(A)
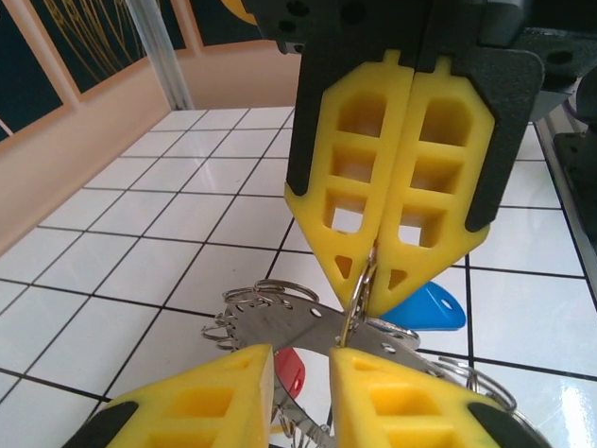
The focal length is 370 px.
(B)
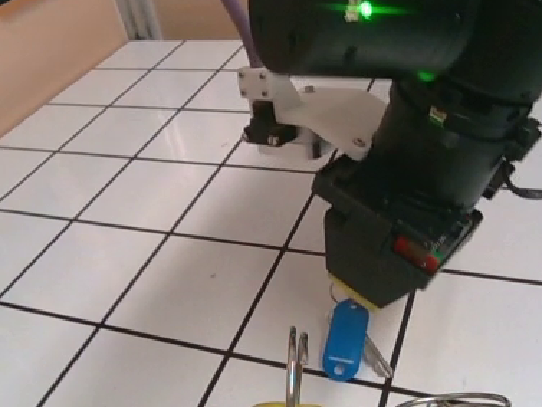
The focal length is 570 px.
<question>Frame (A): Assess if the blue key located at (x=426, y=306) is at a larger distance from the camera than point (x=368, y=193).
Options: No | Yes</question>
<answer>Yes</answer>
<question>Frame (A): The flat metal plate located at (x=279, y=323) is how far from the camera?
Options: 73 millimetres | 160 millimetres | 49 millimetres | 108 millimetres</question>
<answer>108 millimetres</answer>
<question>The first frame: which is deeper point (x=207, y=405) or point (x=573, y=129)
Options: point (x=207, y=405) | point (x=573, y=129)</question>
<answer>point (x=573, y=129)</answer>
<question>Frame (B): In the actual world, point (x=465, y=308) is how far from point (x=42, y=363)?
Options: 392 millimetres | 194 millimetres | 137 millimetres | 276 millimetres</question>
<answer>276 millimetres</answer>
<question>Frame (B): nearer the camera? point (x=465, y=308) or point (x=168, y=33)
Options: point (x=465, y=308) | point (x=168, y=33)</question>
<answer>point (x=465, y=308)</answer>
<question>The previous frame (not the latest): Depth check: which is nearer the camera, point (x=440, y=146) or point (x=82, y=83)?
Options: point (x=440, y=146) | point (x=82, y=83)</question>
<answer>point (x=440, y=146)</answer>
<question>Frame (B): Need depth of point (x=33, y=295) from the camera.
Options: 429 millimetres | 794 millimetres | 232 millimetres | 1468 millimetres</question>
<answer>429 millimetres</answer>
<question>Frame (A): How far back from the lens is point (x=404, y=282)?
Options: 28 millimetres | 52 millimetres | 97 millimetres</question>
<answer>97 millimetres</answer>
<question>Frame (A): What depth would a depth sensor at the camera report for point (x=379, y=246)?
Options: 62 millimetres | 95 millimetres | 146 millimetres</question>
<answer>95 millimetres</answer>
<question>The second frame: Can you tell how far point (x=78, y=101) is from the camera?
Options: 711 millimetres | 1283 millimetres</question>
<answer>711 millimetres</answer>
